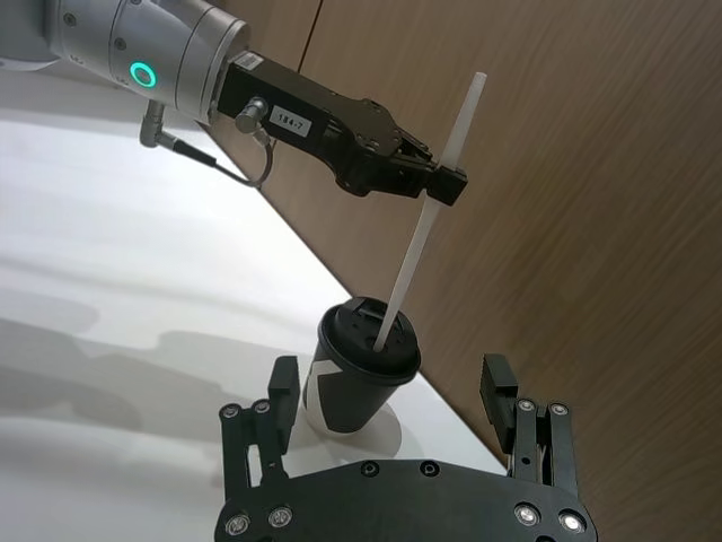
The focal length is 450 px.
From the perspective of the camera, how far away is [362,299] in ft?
1.271

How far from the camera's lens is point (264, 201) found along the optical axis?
0.712m

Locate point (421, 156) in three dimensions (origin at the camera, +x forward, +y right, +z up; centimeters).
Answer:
(27.1, 3.6, 7.0)

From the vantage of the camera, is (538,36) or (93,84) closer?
(538,36)

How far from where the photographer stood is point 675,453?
343 mm

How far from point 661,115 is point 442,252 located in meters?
0.230

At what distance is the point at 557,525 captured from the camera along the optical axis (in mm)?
103

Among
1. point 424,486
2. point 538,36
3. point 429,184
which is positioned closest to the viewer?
point 424,486

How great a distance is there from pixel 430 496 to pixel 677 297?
0.319 meters

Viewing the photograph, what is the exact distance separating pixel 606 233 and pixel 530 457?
0.293 metres

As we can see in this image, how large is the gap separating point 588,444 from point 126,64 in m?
0.441

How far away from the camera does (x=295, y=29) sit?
0.640m

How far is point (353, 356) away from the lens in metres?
0.338

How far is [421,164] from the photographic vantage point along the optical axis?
24.6cm

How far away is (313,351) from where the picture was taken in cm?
47.1

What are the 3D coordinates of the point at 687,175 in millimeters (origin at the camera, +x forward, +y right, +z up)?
(325, 240, 71)
